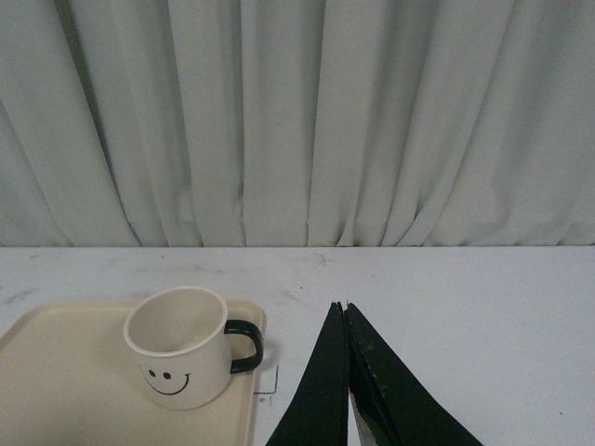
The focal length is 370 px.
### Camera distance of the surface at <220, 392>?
~38 cm

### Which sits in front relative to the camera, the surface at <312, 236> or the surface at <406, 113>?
the surface at <406, 113>

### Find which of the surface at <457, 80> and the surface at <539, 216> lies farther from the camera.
the surface at <539, 216>

